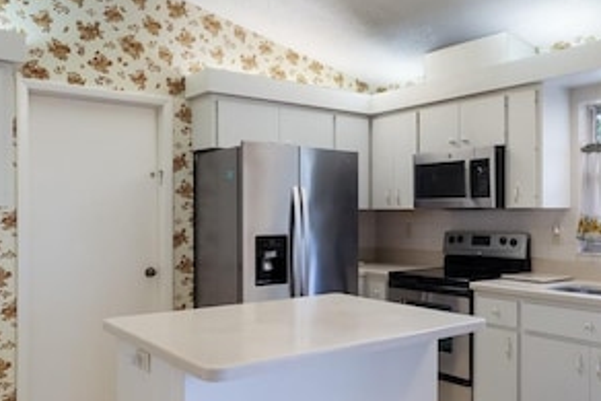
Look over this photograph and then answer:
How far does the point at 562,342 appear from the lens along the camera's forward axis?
2.88 metres

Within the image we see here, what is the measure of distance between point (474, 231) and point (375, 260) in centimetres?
123

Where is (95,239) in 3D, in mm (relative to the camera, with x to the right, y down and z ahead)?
(-1277, 260, 4106)

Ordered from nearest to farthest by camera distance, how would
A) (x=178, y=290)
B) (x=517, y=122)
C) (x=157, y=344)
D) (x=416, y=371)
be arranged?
1. (x=157, y=344)
2. (x=416, y=371)
3. (x=517, y=122)
4. (x=178, y=290)

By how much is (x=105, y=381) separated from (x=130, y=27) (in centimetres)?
232

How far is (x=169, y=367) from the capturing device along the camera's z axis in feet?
6.42

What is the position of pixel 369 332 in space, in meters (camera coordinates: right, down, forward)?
(0.24, 0.45, 2.01)

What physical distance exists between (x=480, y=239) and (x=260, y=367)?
9.35 feet

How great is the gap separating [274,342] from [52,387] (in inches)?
103

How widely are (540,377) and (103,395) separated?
2.78 m

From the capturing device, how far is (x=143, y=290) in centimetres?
423

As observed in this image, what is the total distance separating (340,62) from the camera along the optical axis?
15.9ft

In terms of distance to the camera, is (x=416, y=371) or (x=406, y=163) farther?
(x=406, y=163)

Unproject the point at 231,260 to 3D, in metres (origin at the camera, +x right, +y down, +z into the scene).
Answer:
(-0.40, 0.38, 3.81)

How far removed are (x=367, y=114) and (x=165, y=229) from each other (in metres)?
1.75

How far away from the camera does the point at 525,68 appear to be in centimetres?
346

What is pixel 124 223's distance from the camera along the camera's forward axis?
13.7ft

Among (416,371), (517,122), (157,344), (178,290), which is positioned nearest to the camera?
(157,344)

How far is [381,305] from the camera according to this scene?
260 centimetres

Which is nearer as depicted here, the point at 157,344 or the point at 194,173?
the point at 157,344

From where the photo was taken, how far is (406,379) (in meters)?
2.32

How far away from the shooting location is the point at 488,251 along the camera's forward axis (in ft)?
13.3

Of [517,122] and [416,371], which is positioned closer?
[416,371]
